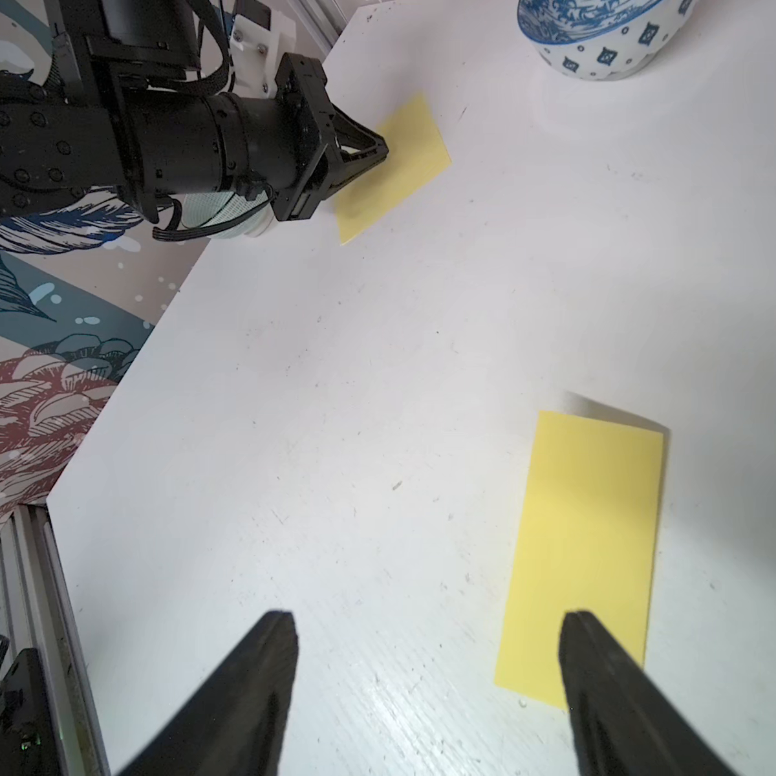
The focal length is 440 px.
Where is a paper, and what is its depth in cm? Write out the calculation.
Location: (584, 561)
Opposite edges: (515, 553), (651, 575)
Apparent size = sqrt((651 - 515)**2 + (575 - 553)**2) = 138 px
Real size ~ 5.9 cm
Distance = focal length * real size / apparent size = 440 * 5.9 / 138 = 18.8 cm
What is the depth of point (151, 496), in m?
0.414
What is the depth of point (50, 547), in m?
0.510
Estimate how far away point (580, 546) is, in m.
0.201
